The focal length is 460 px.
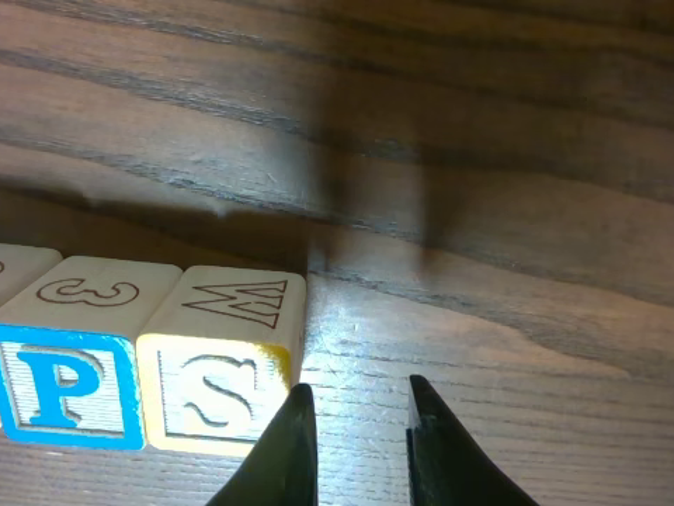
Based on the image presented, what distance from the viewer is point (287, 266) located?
4.46 inches

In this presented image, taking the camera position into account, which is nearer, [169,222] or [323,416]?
[169,222]

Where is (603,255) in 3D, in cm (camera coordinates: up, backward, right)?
(-0.1, -10.9, 6.5)

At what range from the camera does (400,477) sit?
0.141m

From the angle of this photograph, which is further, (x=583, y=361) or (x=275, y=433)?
(x=583, y=361)

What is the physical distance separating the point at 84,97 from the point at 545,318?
12.1 centimetres

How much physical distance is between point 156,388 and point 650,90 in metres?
0.119

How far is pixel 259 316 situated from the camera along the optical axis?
0.313 feet

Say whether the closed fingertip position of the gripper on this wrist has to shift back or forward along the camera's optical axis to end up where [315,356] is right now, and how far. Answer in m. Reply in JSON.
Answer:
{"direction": "forward", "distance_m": 0.029}

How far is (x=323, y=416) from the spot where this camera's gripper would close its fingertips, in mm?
40

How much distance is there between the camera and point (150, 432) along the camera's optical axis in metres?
0.096

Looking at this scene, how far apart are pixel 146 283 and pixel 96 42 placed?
0.169 ft

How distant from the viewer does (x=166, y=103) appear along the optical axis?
0.323ft

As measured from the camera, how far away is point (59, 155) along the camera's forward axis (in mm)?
104

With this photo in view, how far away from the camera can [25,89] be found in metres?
0.098

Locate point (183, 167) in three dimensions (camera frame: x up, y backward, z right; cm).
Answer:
(1.9, -10.4, -3.5)

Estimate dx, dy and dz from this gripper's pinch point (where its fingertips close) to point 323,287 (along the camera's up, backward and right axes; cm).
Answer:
(2.6, -2.0, -0.5)

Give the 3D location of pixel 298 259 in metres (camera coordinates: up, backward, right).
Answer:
(-0.002, -0.112, -0.009)

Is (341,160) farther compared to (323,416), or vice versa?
(323,416)

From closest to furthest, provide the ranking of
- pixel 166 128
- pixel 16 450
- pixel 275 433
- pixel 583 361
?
pixel 275 433, pixel 166 128, pixel 583 361, pixel 16 450

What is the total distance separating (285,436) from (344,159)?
59 millimetres

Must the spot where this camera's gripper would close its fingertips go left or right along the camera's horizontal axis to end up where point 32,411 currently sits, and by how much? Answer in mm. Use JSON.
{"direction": "left", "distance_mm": 65}

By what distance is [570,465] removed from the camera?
13.7 centimetres

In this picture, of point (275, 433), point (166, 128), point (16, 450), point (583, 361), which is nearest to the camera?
point (275, 433)

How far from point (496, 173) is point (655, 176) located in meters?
0.036

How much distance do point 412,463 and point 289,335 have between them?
35 mm

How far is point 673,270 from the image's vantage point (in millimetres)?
110
